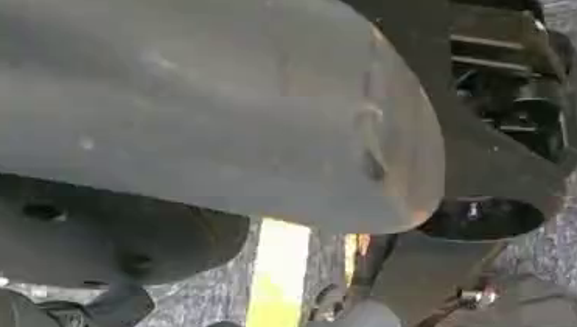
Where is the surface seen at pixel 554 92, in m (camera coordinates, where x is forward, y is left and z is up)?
(0.240, -0.090, 0.024)

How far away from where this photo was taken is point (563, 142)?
24.3 cm

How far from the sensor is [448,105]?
0.21m

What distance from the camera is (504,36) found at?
0.23 m

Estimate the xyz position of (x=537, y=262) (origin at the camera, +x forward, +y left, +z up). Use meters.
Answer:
(0.617, -0.217, -0.087)

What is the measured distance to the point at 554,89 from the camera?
241 mm

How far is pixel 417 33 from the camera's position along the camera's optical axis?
8.11 inches

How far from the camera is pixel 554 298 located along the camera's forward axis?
58.9 centimetres

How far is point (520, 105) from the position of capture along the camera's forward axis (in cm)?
24.2

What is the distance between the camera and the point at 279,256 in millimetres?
731

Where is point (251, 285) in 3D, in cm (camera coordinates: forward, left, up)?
(72.9, 4.2, -13.2)

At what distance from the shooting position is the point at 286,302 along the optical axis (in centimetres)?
70.4
